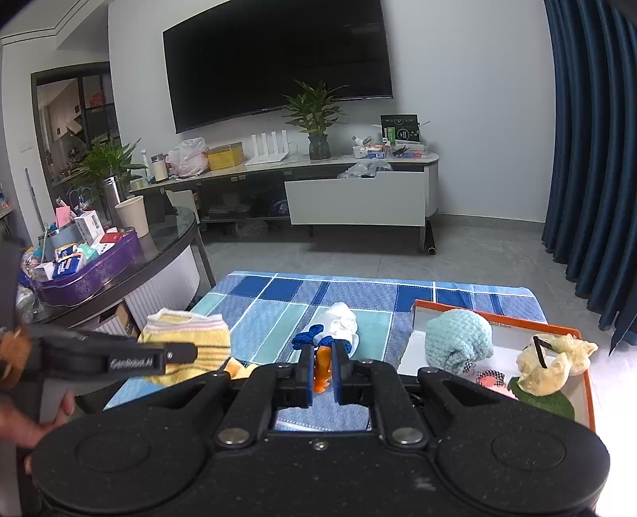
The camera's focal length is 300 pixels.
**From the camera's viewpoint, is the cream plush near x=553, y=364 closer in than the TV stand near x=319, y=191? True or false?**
true

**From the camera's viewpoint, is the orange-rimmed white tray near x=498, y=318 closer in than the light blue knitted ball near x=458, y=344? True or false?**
false

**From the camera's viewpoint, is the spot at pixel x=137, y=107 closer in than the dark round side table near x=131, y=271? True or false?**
false

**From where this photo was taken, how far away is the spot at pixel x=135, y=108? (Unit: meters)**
around 1.684m

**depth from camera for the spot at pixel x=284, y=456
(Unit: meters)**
around 0.051m

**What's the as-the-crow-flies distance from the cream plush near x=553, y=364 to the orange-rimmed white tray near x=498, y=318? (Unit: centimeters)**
around 11.0cm

